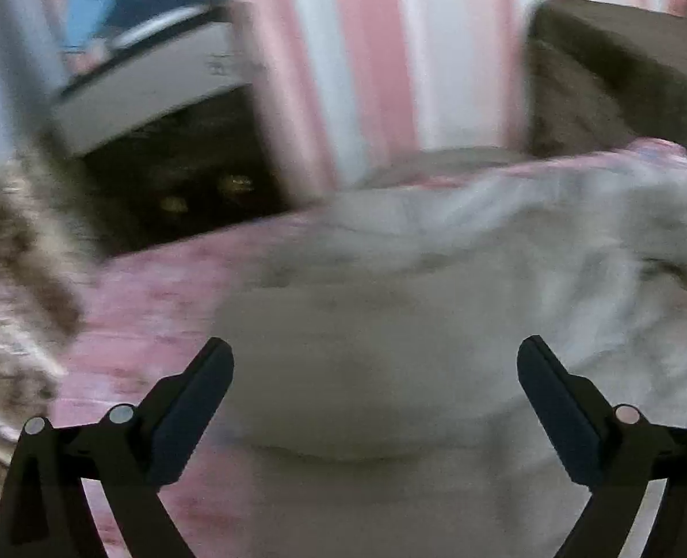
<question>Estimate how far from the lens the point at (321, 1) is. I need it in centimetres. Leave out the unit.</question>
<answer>59.8</answer>
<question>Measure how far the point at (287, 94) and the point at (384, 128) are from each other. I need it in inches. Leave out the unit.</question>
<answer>10.5</answer>
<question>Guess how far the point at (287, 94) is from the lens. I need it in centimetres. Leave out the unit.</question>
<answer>76.2</answer>
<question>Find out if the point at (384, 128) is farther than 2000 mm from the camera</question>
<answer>no</answer>
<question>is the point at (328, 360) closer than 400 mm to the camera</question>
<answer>yes</answer>
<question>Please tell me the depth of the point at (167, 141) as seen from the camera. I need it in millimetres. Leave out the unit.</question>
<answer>494</answer>
